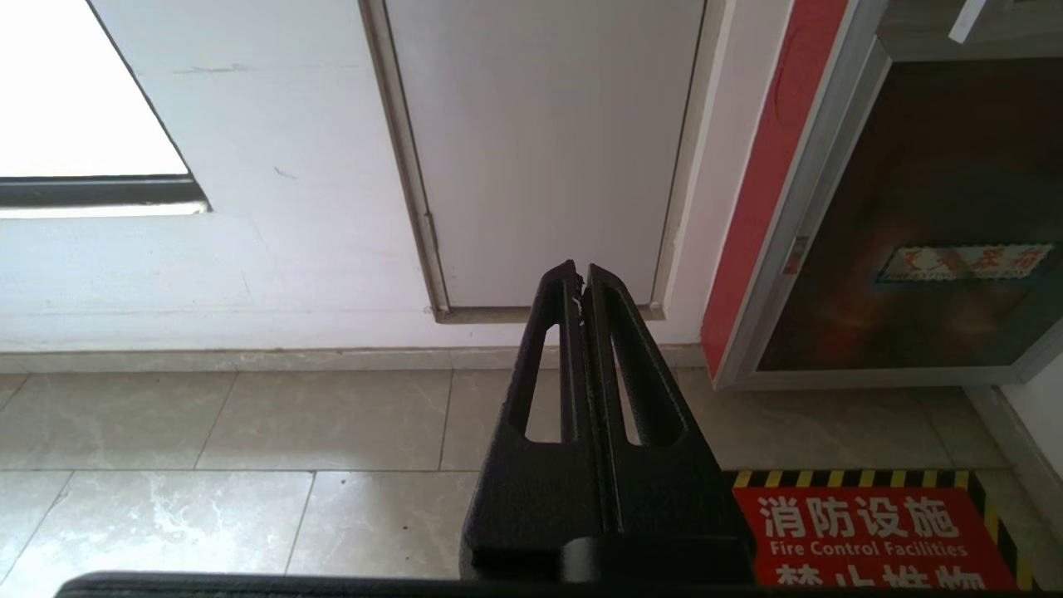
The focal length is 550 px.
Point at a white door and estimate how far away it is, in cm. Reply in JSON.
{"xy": [539, 149], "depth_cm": 102.7}
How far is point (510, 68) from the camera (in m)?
0.915
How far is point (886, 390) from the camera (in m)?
1.346
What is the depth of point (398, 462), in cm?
129.2
